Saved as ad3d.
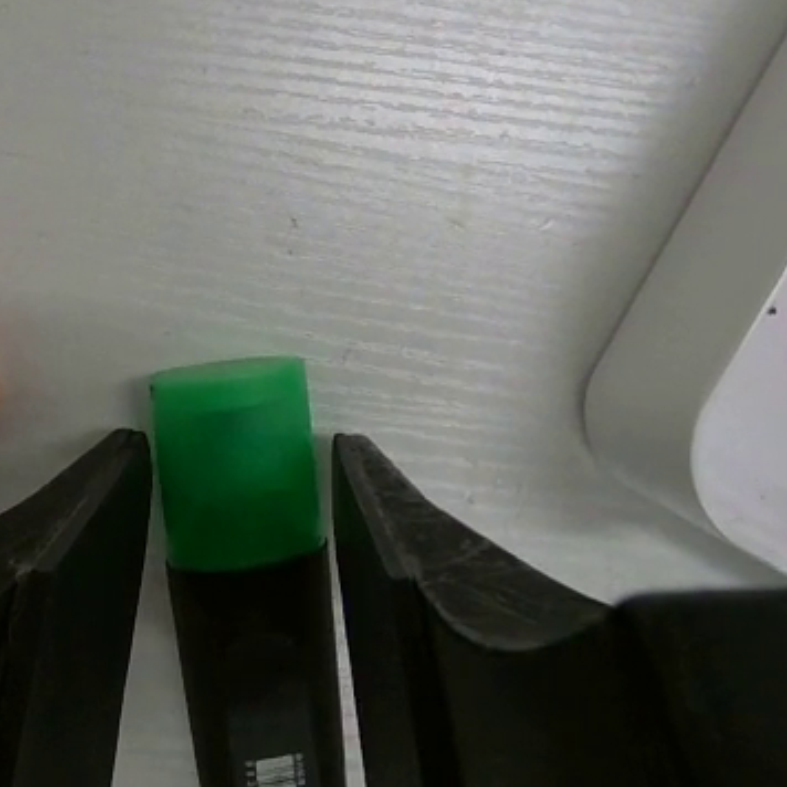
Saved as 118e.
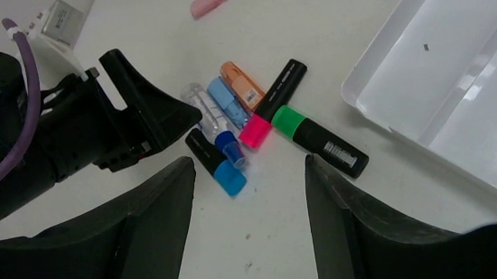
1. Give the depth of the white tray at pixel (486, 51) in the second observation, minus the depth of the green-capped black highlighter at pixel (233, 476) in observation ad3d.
154 millimetres.
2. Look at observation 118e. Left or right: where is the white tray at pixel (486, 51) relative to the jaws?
Right.
